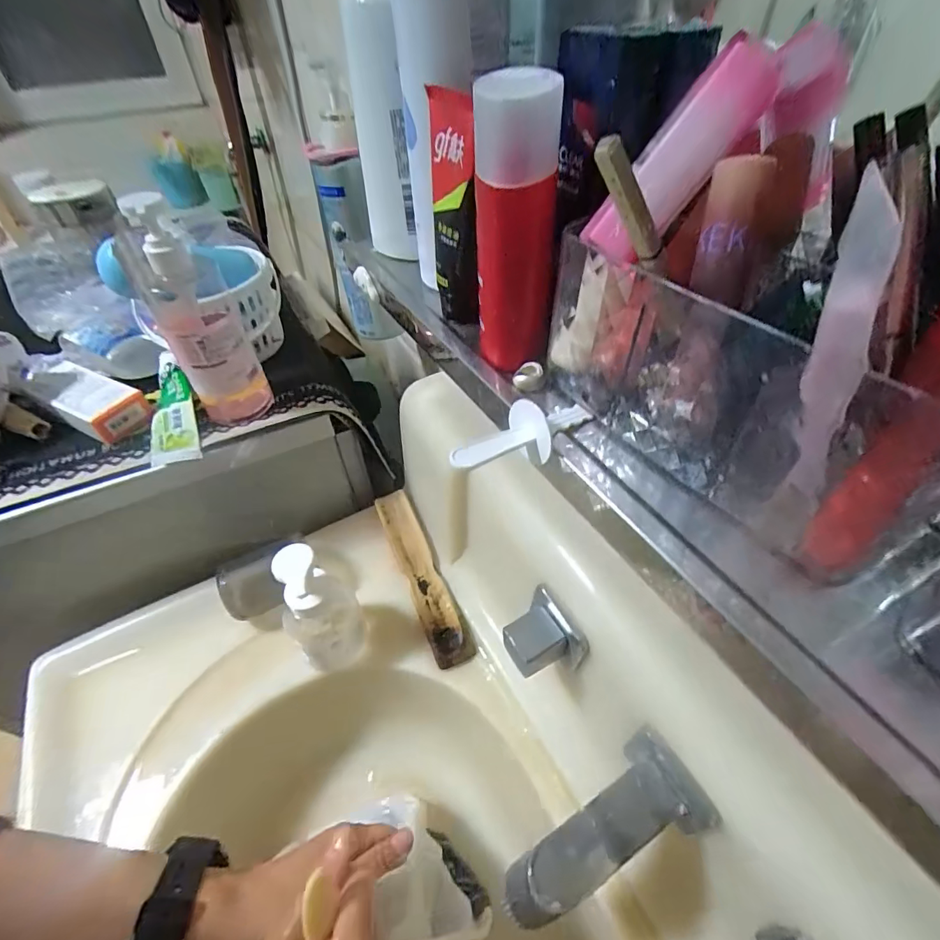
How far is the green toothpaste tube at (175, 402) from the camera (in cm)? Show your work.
Edge pixels: (169, 352), (176, 462)
Real span ≈ 11.3 cm
Span in pixels = √((176 - 169)² + (462 - 352)²) = 110 px
Focal length ≈ 470 px
Depth = focal length × real span / span in pixels = 470 × 11.3 / 110 = 48.3 cm
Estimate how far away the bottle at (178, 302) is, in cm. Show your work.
Edge pixels: (133, 207), (256, 417)
Real span ≈ 21.8 cm
Span in pixels = √((256 - 133)² + (417 - 207)²) = 243 px
Depth = focal length × real span / span in pixels = 470 × 21.8 / 243 = 42.2 cm
